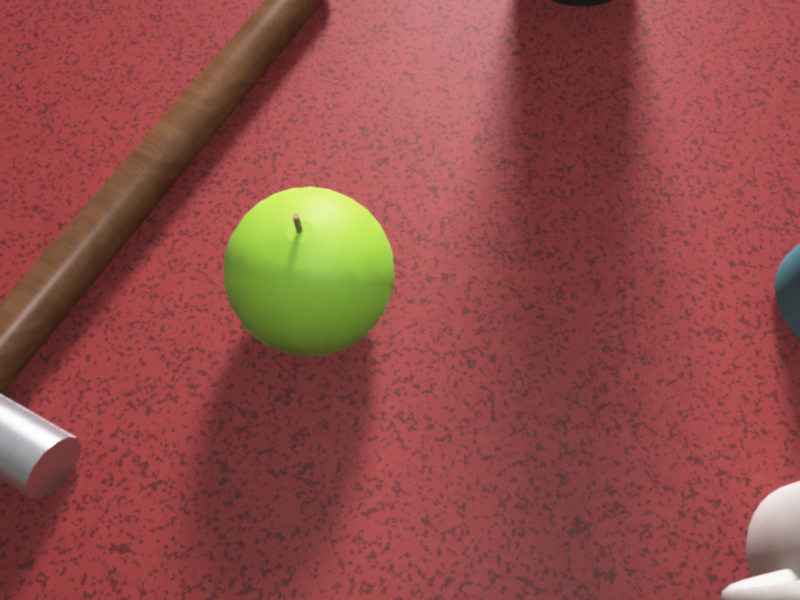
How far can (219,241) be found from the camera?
1.044 ft

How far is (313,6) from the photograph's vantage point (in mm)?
373

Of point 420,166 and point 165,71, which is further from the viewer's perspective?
point 165,71

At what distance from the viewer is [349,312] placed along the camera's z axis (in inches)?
9.76

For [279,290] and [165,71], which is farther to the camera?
[165,71]

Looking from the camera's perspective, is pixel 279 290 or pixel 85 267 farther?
pixel 85 267

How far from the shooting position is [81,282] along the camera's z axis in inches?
11.43

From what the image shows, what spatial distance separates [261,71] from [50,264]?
152 millimetres

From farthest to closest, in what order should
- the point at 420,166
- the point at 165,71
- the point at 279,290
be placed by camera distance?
the point at 165,71 → the point at 420,166 → the point at 279,290

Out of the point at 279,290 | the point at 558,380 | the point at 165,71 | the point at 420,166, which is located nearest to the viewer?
the point at 279,290

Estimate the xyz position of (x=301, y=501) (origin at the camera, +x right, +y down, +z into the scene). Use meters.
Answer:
(-0.041, 0.083, 0.263)

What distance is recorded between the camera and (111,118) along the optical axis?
353 mm

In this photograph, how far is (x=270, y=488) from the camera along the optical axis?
0.872 feet

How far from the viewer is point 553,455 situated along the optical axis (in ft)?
0.891

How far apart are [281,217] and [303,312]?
3.8cm

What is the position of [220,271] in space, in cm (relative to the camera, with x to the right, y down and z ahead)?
(-8.7, -1.4, 31.1)

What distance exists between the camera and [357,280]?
24.6cm

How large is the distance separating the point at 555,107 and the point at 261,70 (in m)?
0.164

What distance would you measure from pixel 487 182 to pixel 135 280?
0.183 meters

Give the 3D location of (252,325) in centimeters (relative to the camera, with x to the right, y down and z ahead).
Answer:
(-5.8, 1.0, 25.4)

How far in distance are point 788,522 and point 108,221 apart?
306 mm

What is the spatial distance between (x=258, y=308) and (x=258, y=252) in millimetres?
21

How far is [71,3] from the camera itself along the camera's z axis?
1.291 ft
